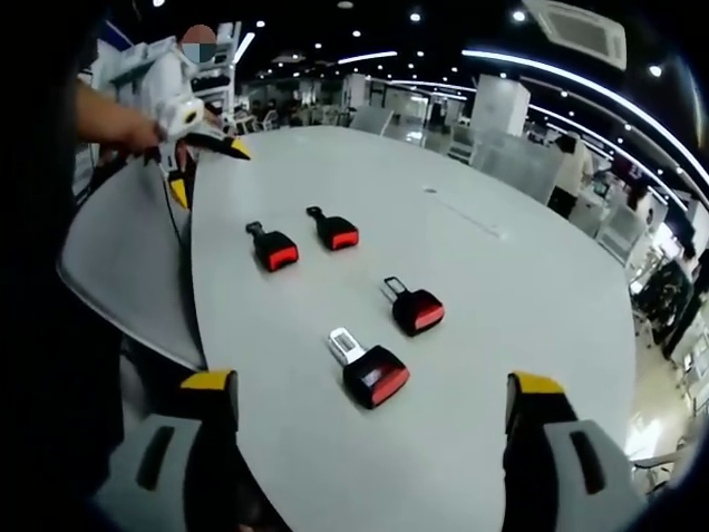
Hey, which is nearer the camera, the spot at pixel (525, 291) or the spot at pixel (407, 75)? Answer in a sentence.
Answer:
That would be the spot at pixel (525, 291).
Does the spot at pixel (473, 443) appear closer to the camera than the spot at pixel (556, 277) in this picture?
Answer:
yes
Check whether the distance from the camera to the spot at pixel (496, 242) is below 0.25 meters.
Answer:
no
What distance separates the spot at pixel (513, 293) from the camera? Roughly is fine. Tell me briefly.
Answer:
Somewhere near 0.33 meters.
